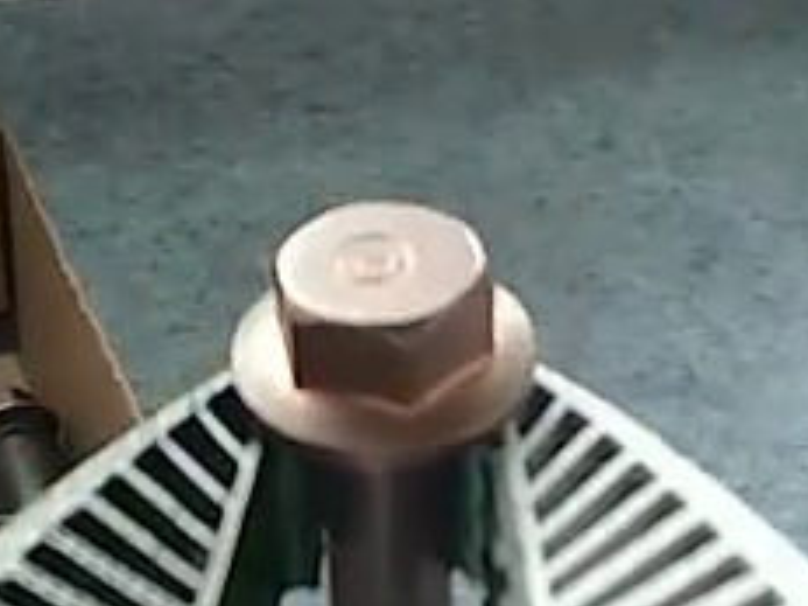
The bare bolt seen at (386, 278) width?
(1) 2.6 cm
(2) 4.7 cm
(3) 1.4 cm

(3) 1.4 cm

